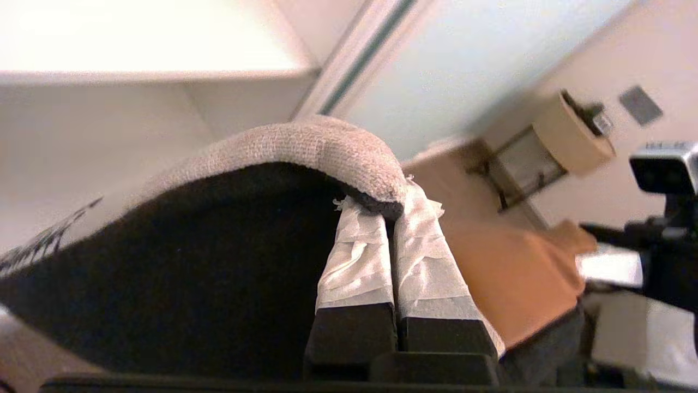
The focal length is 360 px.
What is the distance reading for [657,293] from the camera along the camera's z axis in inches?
11.18

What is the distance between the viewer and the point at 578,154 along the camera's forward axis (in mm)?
1520

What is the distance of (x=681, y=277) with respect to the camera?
0.894 feet

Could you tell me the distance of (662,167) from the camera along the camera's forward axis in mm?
280

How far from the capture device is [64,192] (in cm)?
71.6

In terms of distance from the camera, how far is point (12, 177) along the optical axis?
2.232ft

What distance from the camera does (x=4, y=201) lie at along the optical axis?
652 millimetres

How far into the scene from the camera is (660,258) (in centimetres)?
28.0
